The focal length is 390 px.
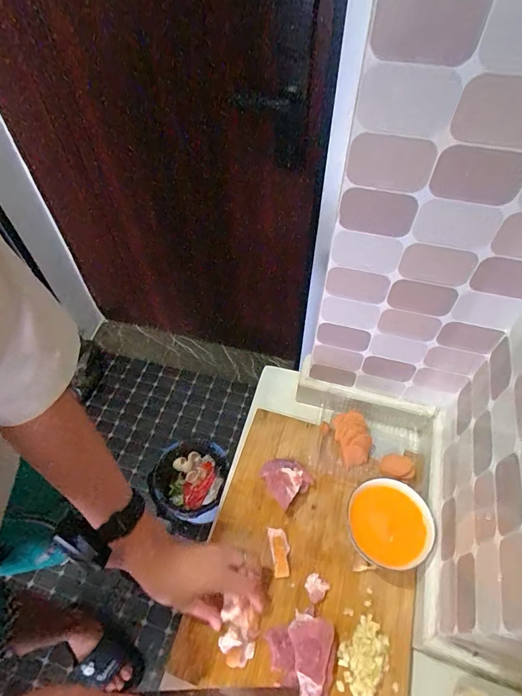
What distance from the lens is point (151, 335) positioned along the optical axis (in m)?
1.696

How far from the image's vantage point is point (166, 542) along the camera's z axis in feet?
1.500

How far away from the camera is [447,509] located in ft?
1.688

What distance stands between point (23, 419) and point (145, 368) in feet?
4.140

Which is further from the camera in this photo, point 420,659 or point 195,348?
point 195,348

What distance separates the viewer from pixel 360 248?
43.0 cm

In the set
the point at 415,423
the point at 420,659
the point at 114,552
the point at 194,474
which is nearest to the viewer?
the point at 114,552

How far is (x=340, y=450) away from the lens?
2.013 ft

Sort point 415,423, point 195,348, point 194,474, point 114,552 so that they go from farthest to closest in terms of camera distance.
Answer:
point 195,348
point 194,474
point 415,423
point 114,552

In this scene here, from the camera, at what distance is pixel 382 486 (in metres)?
0.543

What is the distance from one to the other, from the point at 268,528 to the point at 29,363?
0.378 m

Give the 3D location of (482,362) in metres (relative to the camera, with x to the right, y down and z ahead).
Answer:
(0.294, 0.019, 0.516)

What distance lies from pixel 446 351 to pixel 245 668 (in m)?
0.466

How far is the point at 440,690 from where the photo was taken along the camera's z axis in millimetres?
470

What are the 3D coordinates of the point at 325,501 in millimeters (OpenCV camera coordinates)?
(96, 228, 577)

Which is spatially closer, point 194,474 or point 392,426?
point 392,426

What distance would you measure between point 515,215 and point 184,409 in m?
1.319

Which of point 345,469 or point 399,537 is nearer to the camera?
point 399,537

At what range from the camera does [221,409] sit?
1526mm

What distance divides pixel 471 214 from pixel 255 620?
0.525 m

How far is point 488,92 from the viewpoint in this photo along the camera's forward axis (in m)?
0.315

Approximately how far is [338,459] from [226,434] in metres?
0.897

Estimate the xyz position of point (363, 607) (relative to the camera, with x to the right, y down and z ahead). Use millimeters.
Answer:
(131, 331, 496)
